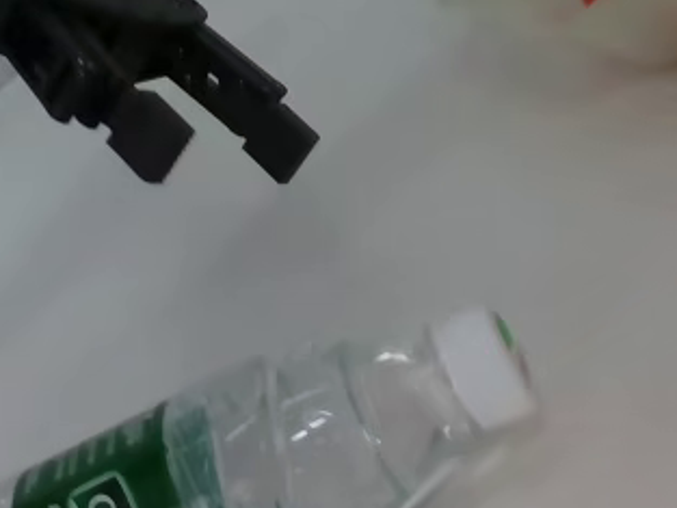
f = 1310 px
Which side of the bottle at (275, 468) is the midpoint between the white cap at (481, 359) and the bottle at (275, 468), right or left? Right.
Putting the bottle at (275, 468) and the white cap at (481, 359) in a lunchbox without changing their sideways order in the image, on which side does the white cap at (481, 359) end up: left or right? Right.
